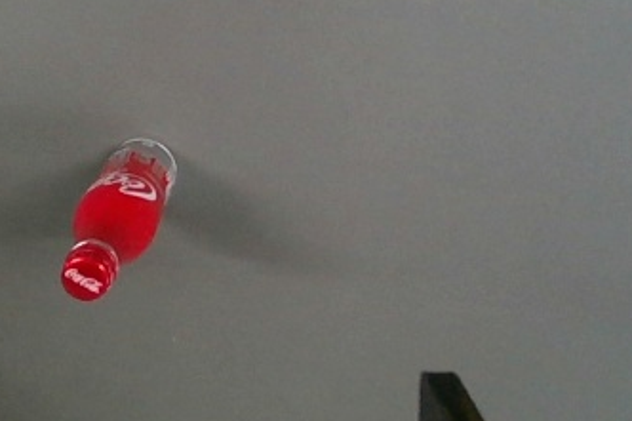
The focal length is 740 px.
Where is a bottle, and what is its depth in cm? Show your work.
Position in the image: (120, 212)
Endpoints: (80, 201), (153, 238)
Size in pixels = √((153 − 80)² + (238 − 201)²) = 82 px
Actual size ≈ 5.1 cm
Depth = focal length × actual size / size in pixels = 740 × 5.1 / 82 = 46.0 cm
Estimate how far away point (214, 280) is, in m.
0.601
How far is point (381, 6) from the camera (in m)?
0.540
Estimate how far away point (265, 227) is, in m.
0.588
